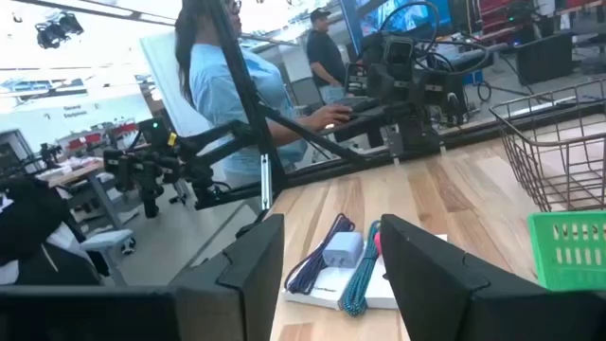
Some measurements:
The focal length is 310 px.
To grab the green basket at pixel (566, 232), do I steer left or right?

right

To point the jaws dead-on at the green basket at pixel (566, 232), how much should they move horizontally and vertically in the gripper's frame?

24.2 centimetres to the right / 10.3 centimetres down

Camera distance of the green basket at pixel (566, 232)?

29.5 centimetres

